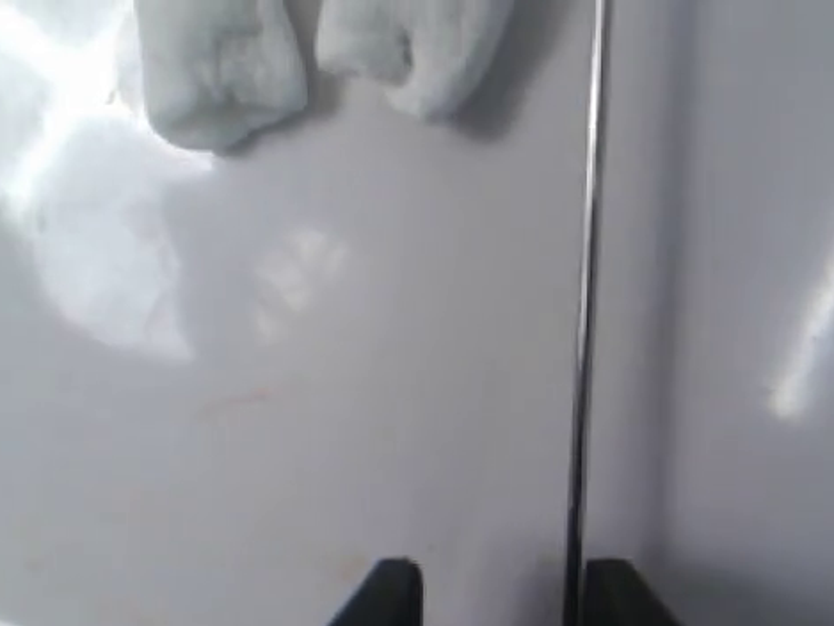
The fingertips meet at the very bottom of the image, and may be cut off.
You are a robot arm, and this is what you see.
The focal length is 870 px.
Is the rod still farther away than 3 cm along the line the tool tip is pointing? nope
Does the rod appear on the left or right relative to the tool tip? right
